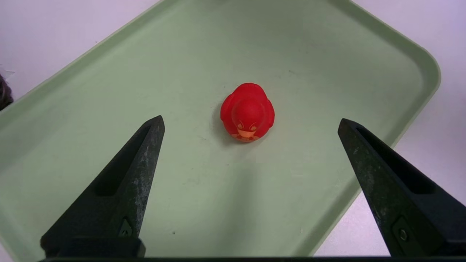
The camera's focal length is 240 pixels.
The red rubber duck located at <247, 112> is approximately 1.8 in in width.
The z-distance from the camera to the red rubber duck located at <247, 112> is 6.9 in.
